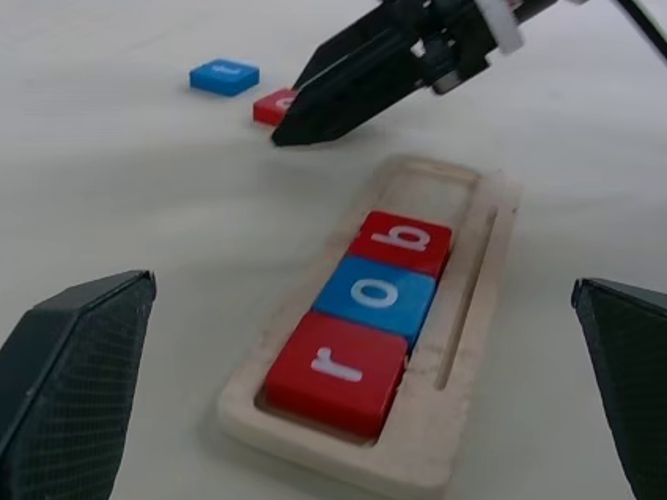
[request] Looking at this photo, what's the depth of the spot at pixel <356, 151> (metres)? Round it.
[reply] The depth is 0.27 metres.
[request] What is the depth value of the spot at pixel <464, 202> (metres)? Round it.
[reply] Somewhere near 0.24 metres.
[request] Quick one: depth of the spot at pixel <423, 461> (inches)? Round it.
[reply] Somewhere near 5 inches.
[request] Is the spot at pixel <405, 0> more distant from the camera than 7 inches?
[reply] Yes.
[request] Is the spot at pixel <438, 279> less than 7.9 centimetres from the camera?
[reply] No.
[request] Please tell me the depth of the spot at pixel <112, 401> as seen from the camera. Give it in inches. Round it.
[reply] 3 inches.
